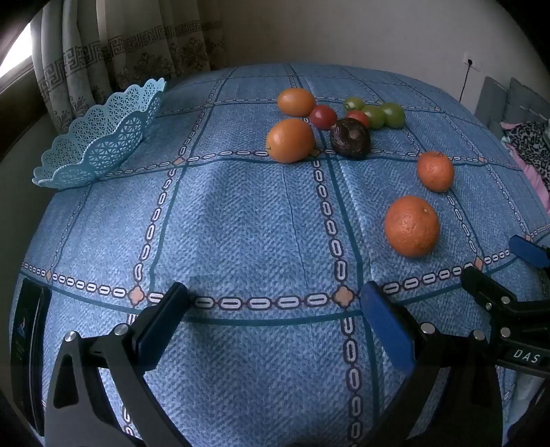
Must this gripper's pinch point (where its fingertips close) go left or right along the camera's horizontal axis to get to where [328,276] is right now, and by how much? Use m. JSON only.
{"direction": "right", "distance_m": 0.030}

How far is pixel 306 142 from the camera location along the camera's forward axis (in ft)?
0.516

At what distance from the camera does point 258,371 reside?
8.6cm

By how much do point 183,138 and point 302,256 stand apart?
0.572 feet

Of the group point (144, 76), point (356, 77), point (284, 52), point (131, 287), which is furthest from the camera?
point (284, 52)

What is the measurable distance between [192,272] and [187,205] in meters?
0.050

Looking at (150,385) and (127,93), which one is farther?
(127,93)

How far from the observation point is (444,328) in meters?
0.084

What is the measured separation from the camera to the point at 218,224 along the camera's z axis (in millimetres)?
130

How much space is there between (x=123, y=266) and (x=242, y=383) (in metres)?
0.102

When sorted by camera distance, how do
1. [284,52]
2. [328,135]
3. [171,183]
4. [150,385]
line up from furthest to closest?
[284,52] > [328,135] > [171,183] > [150,385]

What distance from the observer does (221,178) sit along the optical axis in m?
0.151

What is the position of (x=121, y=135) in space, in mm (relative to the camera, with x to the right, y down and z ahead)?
(-140, -87, 146)

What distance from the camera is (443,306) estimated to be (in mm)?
91

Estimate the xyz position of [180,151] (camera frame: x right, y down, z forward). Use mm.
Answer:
(-88, -74, 180)

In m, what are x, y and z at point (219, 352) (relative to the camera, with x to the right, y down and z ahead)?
(-0.027, 0.061, 0.091)

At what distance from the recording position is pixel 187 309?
10.3cm

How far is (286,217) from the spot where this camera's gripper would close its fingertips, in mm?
43

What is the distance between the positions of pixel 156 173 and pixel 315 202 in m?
0.136

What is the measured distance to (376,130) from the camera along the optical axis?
0.642 feet

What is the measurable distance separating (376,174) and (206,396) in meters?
0.188

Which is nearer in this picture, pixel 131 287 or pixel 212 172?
pixel 131 287

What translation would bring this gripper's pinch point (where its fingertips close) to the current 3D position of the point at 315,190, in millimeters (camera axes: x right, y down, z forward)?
(29, -62, 15)

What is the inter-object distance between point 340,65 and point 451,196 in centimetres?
42.8

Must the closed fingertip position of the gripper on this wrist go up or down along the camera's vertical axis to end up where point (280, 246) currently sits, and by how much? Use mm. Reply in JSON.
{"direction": "up", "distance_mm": 25}

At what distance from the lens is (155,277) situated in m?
0.111

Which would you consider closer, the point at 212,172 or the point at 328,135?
the point at 212,172
